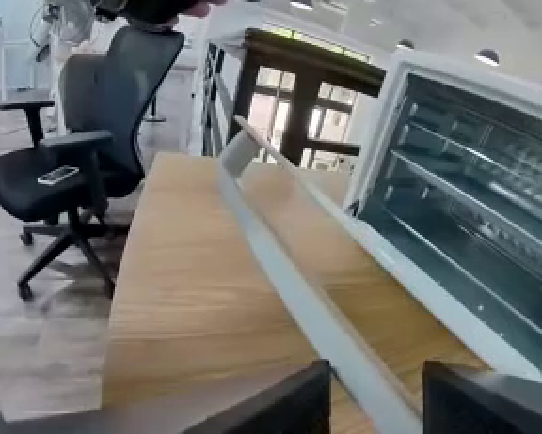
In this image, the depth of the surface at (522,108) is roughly 17.2 centimeters.
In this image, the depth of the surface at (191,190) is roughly 45.8 centimeters.
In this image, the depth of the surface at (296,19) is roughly 652.3 centimeters.
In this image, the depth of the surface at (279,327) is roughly 25.7 centimeters.
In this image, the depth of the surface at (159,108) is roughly 362.4 centimeters.
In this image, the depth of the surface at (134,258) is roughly 31.3 centimeters.
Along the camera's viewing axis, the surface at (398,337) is 25.3 centimeters out.
